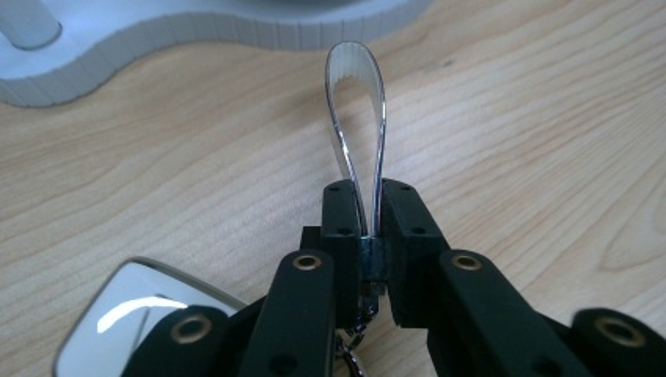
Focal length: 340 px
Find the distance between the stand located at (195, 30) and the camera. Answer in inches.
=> 6.3
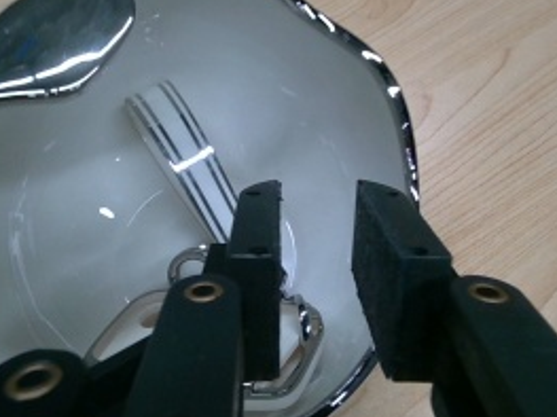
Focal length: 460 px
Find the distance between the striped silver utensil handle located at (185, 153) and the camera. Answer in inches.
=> 6.4
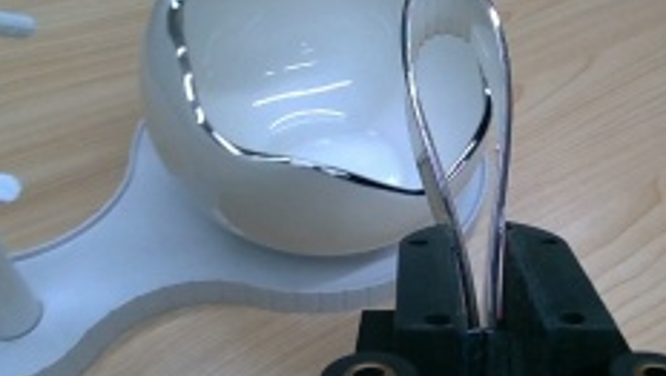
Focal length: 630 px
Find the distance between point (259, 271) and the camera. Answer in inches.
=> 10.2
